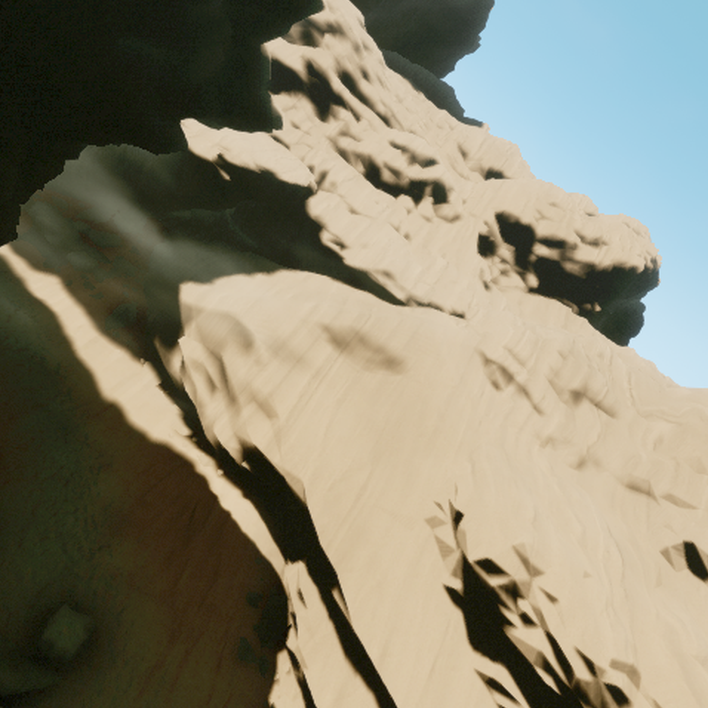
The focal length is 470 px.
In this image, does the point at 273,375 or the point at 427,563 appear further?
the point at 273,375

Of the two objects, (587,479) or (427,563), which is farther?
(587,479)

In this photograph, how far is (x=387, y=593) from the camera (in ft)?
58.1

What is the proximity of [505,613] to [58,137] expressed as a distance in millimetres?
19447

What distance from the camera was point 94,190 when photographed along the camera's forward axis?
29.8 meters

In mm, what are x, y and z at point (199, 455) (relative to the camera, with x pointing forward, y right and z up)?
(22915, -7102, -4587)

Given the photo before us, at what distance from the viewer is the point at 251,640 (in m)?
18.3

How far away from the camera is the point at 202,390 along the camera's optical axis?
23.1 meters

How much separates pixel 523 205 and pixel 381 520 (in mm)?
27456

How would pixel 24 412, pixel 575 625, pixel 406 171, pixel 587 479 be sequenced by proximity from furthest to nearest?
pixel 406 171, pixel 587 479, pixel 24 412, pixel 575 625

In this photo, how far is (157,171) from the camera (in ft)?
92.3

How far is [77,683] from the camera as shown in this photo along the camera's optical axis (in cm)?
1491

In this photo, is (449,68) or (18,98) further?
(449,68)

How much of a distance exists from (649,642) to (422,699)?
7767mm

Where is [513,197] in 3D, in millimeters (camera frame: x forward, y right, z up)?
(35717, 12591, 12367)

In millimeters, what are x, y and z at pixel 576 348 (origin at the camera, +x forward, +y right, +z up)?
(24628, 11890, 350)

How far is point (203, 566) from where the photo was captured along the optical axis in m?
19.0

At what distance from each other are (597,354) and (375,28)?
180ft

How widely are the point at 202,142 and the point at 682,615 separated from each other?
2899 centimetres

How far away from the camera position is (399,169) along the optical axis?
34.0 meters

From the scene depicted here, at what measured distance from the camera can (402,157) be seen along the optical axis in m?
34.2

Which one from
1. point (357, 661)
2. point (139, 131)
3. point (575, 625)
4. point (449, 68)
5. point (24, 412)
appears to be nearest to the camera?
point (139, 131)

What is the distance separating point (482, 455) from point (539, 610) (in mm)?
5961
